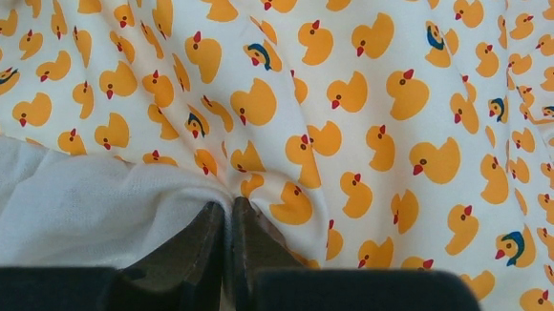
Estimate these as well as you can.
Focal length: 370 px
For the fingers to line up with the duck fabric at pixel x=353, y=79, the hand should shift 51 millimeters to the right.
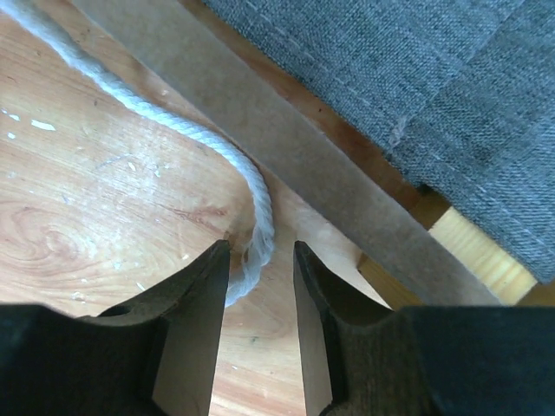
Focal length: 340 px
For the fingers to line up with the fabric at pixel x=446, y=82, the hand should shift 45 millimeters to the right.
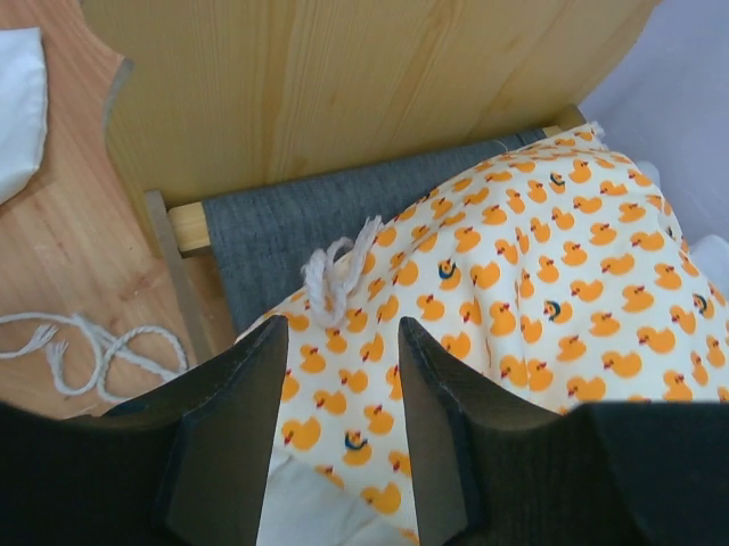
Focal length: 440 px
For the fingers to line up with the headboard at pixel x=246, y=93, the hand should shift 53 millimeters to the left.
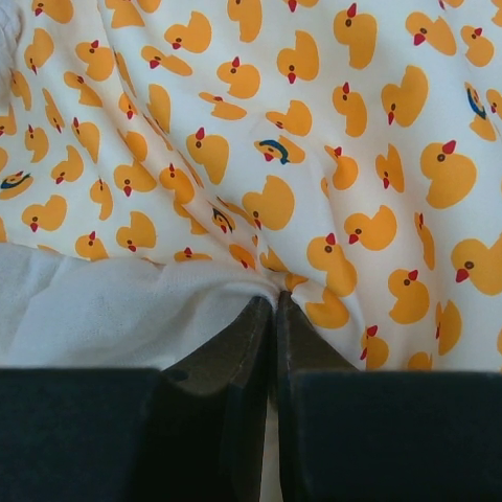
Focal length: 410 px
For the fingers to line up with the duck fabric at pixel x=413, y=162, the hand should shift 47 millimeters to the right.
